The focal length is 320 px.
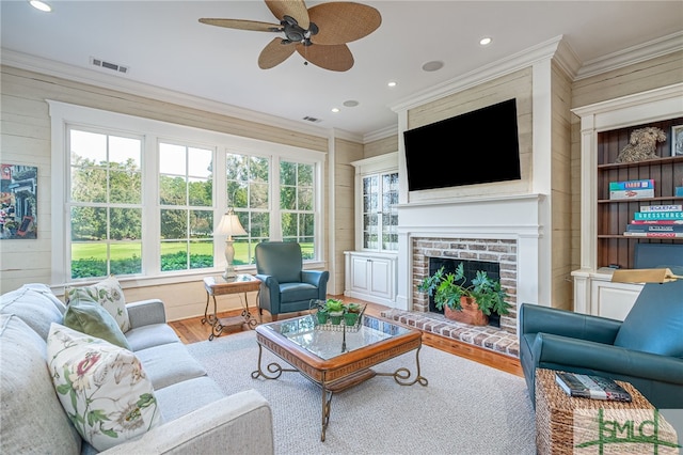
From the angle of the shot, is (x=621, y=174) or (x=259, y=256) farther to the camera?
(x=259, y=256)

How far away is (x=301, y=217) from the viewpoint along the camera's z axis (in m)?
5.45

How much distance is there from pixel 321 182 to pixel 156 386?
4360 mm

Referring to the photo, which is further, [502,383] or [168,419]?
[502,383]

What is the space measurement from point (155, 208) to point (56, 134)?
3.97 ft

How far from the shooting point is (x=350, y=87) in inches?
154

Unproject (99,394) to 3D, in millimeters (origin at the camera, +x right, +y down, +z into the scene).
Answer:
(-734, 507, 960)

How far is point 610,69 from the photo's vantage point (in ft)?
10.8

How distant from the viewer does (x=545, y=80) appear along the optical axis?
3.11 metres

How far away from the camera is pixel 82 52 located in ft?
10.3

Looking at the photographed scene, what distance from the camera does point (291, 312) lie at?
385 centimetres

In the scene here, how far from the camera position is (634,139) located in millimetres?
3023

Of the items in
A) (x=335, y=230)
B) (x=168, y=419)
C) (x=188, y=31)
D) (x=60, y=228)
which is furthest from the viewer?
(x=335, y=230)

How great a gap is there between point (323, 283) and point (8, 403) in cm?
338

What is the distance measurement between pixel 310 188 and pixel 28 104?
11.8ft

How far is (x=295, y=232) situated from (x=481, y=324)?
3140 millimetres

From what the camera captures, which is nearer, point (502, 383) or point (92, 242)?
point (502, 383)

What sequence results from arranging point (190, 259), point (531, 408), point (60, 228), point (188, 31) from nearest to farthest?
point (531, 408) → point (188, 31) → point (60, 228) → point (190, 259)

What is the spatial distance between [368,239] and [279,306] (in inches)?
93.8

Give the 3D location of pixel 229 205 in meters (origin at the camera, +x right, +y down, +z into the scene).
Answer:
(-1.64, -0.32, 4.65)

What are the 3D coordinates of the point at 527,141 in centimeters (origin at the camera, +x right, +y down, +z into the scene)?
(193, -89, 328)

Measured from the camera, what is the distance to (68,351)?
3.52 ft

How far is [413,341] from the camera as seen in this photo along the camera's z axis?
7.51 ft
